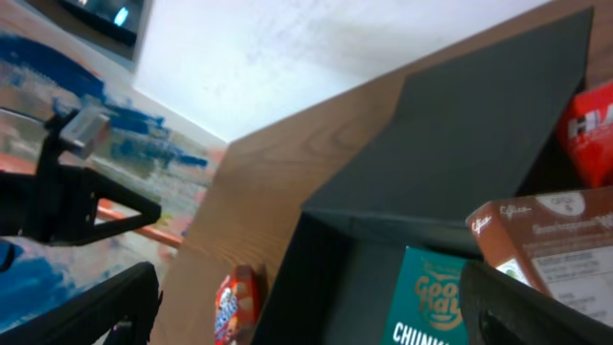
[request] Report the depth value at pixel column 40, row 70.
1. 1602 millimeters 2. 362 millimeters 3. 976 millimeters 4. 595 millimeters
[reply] 3
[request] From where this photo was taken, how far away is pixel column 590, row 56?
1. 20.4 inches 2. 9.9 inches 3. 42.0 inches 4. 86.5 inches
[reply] 2
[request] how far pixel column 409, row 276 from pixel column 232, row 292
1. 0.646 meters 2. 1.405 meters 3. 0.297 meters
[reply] 3
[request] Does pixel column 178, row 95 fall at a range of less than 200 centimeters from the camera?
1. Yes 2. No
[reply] 1
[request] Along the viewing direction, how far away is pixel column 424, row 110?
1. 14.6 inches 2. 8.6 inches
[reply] 1
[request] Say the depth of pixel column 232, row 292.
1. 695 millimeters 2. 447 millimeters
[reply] 2
